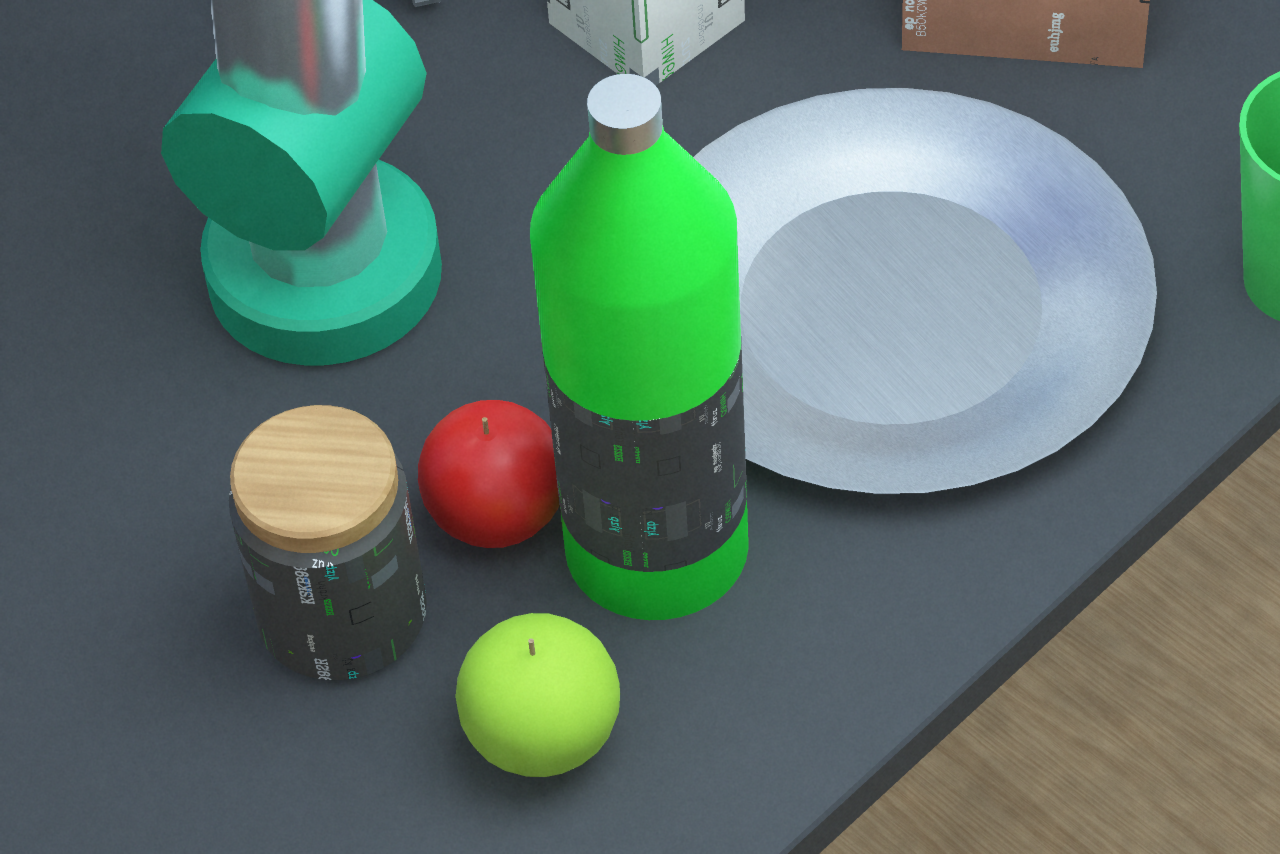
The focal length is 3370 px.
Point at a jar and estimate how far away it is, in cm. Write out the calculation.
Pixel: (327, 542)
Edges: (302, 407), (349, 678)
Size in the image = √((349 − 302)² + (678 − 407)²) = 275 px
Physical size ≈ 13.3 cm
Distance from the camera = focal length × physical size ÷ size in the image = 3370 × 13.3 ÷ 275 = 163.0 cm
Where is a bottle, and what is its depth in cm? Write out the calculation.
Pixel: (643, 362)
Edges: (542, 350), (741, 343)
Size in the image = √((741 − 542)² + (350 − 343)²) = 199 px
Physical size ≈ 8.6 cm
Distance from the camera = focal length × physical size ÷ size in the image = 3370 × 8.6 ÷ 199 = 145.6 cm
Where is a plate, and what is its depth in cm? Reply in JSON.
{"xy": [925, 288], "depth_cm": 169.5}
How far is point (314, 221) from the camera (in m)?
1.594
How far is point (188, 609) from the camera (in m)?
1.602
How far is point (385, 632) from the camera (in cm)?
155.1
